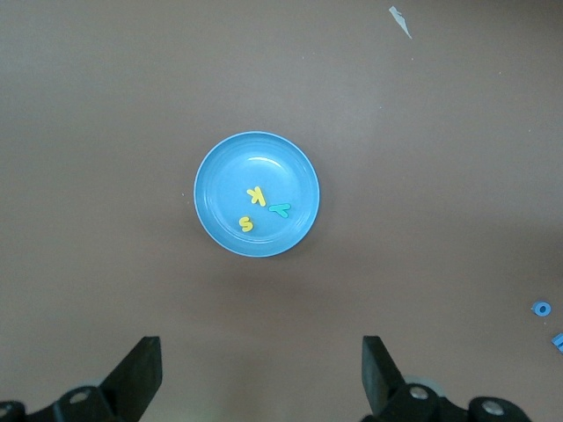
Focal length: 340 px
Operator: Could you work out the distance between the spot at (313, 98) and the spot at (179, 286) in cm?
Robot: 39
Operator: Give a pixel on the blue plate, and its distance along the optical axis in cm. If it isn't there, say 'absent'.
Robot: (257, 194), 55 centimetres
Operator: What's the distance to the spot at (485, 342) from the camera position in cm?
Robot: 58
